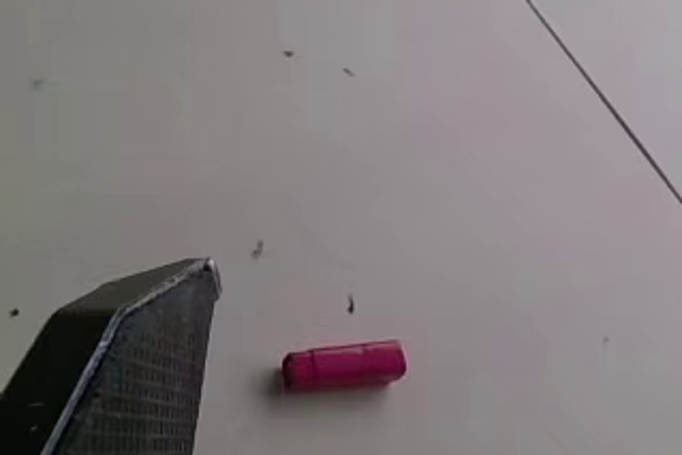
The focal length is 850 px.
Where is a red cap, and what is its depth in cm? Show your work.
Pixel: (377, 364)
Opposite edges: (282, 374), (406, 360)
Apparent span = √((406 − 282)² + (374 − 360)²) = 125 px
Physical span ≈ 3.4 cm
Distance from the camera = focal length × physical span / apparent span = 850 × 3.4 / 125 = 23.1 cm
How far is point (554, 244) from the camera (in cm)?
28.4
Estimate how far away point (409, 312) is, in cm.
24.3
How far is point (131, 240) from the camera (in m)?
0.22
